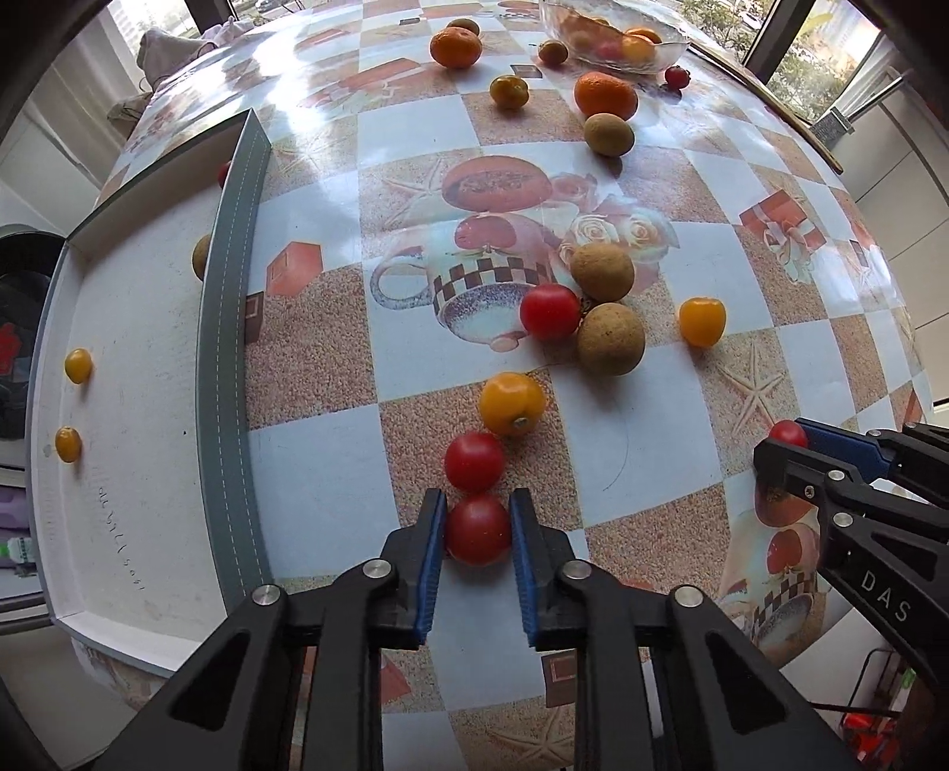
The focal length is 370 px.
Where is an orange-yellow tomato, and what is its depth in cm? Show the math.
Position in the image: (512, 402)
Opposite edges: (478, 404), (545, 404)
Size in the image = 545 − 478 = 67 px
True size ≈ 2.2 cm
Depth = focal length × true size ÷ size in the image = 370 × 2.2 ÷ 67 = 12.1 cm
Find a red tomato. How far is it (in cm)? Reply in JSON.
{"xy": [479, 523], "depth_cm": 11.0}
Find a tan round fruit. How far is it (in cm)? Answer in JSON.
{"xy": [611, 338], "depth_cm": 11.4}
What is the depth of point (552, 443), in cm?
13.1
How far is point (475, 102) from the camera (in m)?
0.167
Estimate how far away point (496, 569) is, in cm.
12.1
